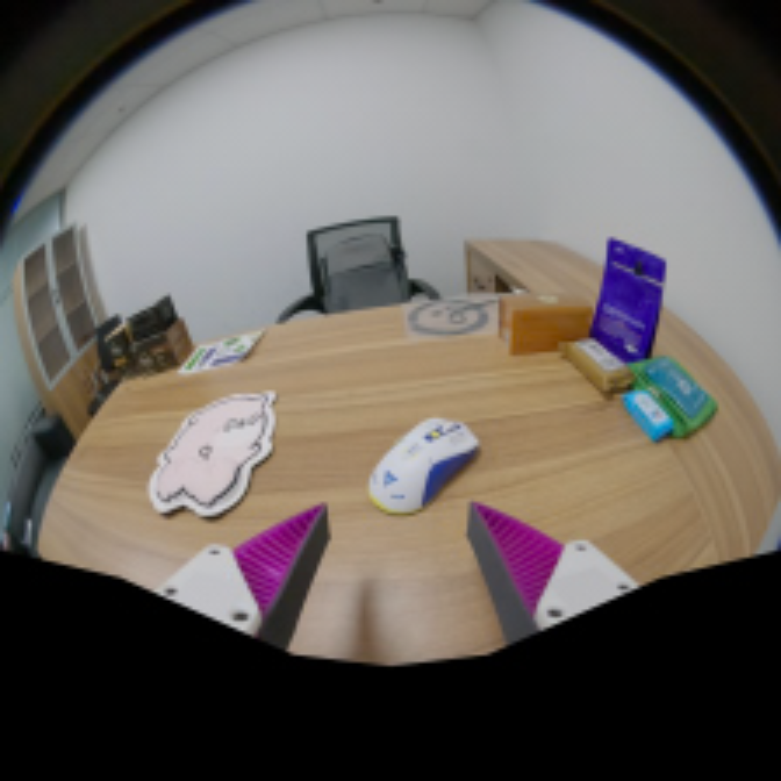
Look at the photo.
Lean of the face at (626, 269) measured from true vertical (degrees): 11 deg
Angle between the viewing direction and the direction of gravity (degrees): 54 deg
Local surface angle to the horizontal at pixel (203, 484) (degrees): 3 deg
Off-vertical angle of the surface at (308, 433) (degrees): 90 deg
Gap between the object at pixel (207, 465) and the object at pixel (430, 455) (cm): 14.4cm
